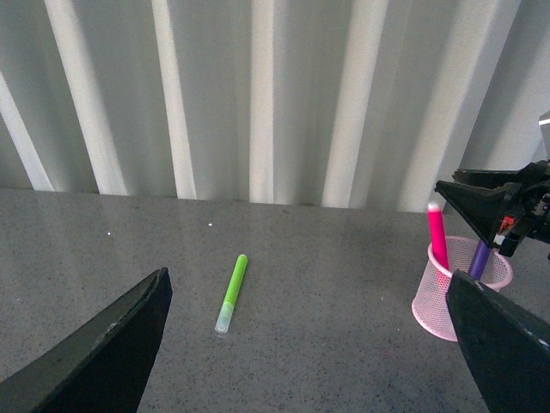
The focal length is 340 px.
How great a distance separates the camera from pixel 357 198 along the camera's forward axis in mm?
675

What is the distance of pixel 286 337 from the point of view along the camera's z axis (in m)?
0.412

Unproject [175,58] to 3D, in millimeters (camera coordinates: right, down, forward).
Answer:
(-150, -231, 516)

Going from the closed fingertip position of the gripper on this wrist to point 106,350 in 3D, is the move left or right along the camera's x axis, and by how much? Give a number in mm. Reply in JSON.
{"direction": "left", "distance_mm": 43}

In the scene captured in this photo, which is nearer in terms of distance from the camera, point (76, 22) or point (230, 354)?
point (230, 354)

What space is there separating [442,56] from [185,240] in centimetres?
50.8

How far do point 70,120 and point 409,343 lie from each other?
686 millimetres

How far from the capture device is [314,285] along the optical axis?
1.606ft

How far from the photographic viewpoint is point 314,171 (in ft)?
2.247

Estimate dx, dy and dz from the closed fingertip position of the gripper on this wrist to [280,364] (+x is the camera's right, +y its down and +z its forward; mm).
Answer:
(-2, 149, 280)

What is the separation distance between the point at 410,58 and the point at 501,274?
365mm

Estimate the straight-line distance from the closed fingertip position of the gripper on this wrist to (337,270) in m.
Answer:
0.431

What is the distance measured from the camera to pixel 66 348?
0.067 metres

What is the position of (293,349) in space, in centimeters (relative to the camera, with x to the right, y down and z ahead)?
(2.2, 16.1, 39.8)

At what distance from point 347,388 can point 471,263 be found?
0.215m

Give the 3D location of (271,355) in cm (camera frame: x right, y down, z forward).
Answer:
(-0.3, 16.4, 39.1)

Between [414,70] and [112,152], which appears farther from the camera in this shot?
[112,152]

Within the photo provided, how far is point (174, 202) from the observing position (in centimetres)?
67.4

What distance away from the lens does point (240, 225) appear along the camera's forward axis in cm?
61.1

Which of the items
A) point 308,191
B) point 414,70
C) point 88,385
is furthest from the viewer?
point 308,191

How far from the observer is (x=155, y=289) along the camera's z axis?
88 millimetres

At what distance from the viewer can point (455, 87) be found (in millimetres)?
537

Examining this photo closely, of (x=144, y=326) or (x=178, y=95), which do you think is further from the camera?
(x=178, y=95)

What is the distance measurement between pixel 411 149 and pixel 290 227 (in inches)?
10.75

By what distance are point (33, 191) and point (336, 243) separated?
62.1 cm

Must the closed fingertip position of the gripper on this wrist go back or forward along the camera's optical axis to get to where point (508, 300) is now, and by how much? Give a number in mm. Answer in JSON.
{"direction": "back", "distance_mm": 17}

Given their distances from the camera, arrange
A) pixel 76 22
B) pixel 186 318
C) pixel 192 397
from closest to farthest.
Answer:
pixel 192 397 → pixel 186 318 → pixel 76 22
